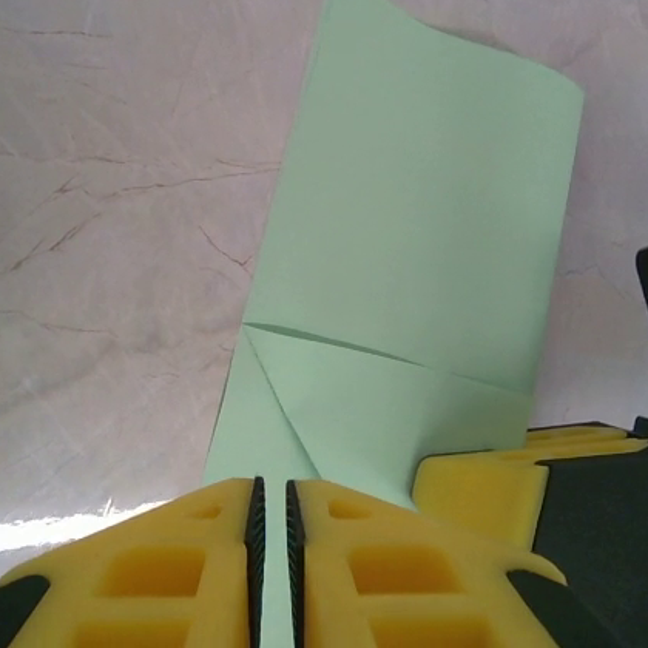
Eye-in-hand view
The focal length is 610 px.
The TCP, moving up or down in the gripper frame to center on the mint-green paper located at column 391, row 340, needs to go 3cm down.
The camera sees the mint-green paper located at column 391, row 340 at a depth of 20cm.
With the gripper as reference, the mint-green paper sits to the right.
